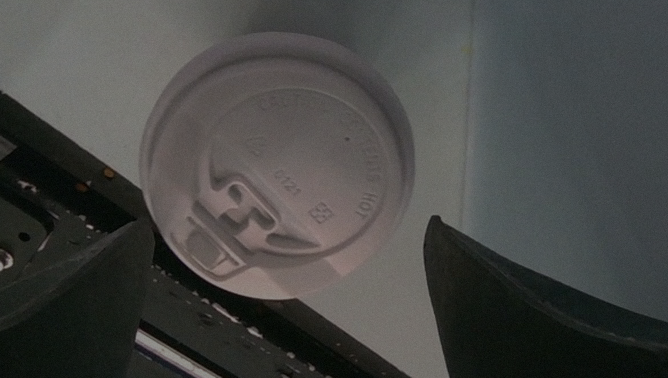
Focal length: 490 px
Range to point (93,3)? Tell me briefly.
The distance between the lens and point (93,3) is 21.5 cm.
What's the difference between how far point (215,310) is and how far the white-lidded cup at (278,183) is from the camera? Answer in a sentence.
The front-to-back separation from the white-lidded cup at (278,183) back to point (215,310) is 14.9 cm.
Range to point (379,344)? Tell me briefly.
Point (379,344) has a depth from the camera of 32.6 cm.
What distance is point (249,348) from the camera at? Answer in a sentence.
The distance between the camera and point (249,348) comes out to 31.7 cm.
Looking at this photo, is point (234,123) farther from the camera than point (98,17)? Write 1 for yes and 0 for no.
0
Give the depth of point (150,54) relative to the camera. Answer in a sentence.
From where the picture was taken, point (150,54) is about 22.8 cm away.
